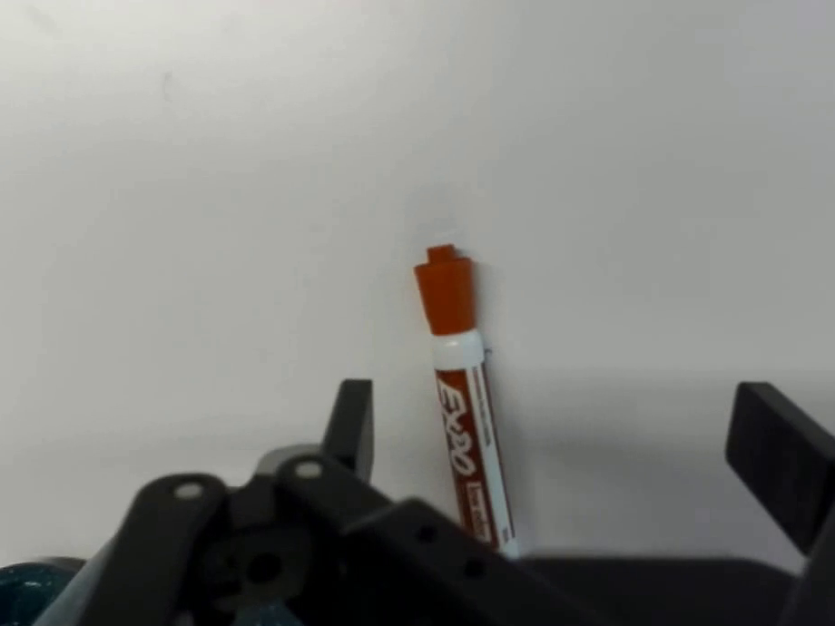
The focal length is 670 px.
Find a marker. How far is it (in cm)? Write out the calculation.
Position in the image: (445, 273)
Edges: (440, 406), (489, 399)
Size in pixels = √((489 − 440)² + (406 − 399)²) = 49 px
Actual size ≈ 1.6 cm
Depth = focal length × actual size ÷ size in pixels = 670 × 1.6 ÷ 49 = 21.9 cm
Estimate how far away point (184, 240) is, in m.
0.227
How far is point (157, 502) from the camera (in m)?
0.105
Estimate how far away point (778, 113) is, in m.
0.215
